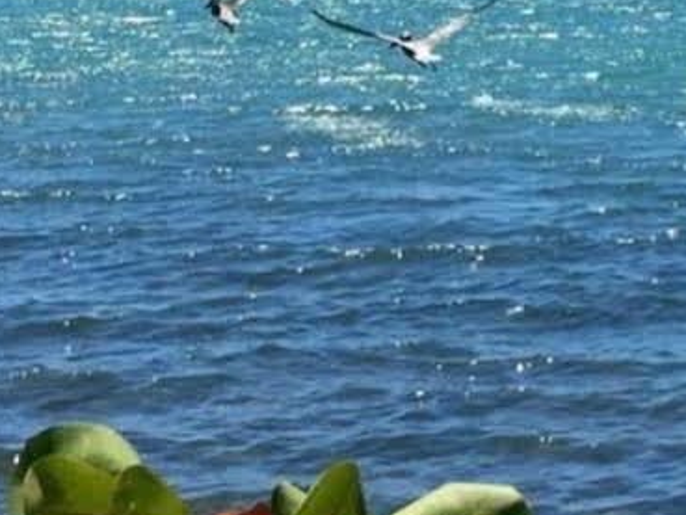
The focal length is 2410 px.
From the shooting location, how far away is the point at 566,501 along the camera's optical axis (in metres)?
11.5

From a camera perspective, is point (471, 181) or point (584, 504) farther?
point (471, 181)

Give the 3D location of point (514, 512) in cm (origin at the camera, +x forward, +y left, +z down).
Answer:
(176, -12, 19)

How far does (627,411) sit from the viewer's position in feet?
43.8

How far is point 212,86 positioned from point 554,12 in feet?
74.2

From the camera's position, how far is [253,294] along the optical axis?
1760cm

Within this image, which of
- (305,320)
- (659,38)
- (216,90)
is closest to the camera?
(305,320)

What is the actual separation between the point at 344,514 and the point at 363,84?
3431 centimetres

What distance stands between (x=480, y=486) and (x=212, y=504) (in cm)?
1001

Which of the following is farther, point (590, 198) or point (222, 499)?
point (590, 198)

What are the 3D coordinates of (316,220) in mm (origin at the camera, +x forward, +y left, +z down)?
(21228, 228, -328)

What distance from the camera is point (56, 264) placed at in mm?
19445

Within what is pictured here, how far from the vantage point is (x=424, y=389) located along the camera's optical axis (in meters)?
14.2

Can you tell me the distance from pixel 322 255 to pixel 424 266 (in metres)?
1.03

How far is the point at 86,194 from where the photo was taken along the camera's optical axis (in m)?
23.7

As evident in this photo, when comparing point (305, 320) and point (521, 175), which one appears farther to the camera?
point (521, 175)

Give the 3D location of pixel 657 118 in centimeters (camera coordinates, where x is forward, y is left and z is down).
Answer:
(3019, -396, -176)

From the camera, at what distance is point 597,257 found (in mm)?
18658

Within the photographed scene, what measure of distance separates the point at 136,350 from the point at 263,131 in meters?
13.9

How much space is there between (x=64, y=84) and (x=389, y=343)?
22.8 meters

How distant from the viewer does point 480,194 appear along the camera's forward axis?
74.2ft

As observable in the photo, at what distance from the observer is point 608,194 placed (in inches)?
881

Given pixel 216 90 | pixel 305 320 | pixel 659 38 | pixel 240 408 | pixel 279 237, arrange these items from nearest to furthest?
pixel 240 408
pixel 305 320
pixel 279 237
pixel 216 90
pixel 659 38
